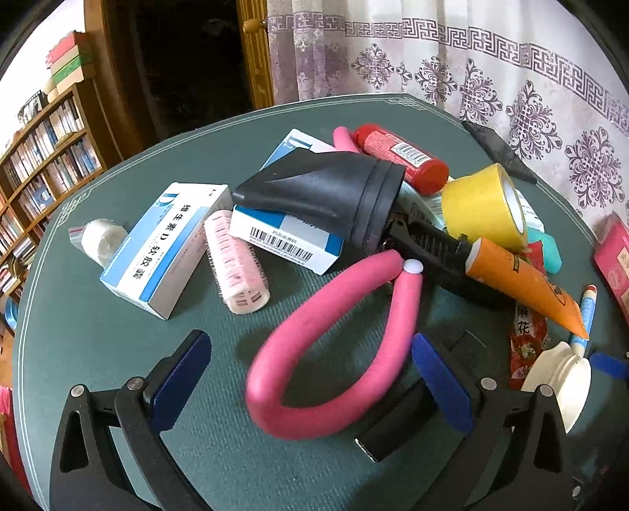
Q1. Please tell me the depth of pixel (429, 122) as seen from the camera. Answer in a sentence.
A1. Pixel (429, 122) sits about 31.1 cm away.

Q2. Please tell me the depth of pixel (191, 440) as seen from the camera. Answer in a sentence.
A2. Pixel (191, 440) sits about 9.1 cm away.

Q3. Please tell me the depth of pixel (499, 338) as seen from the camera. Answer in a sentence.
A3. Pixel (499, 338) sits about 11.2 cm away.

Q4. Please tell me the depth of pixel (414, 436) as seen from the camera. Answer in a sentence.
A4. Pixel (414, 436) sits about 8.8 cm away.

Q5. Please tell me the depth of pixel (155, 188) as seen from the camera. Answer in a sentence.
A5. Pixel (155, 188) sits about 23.1 cm away.

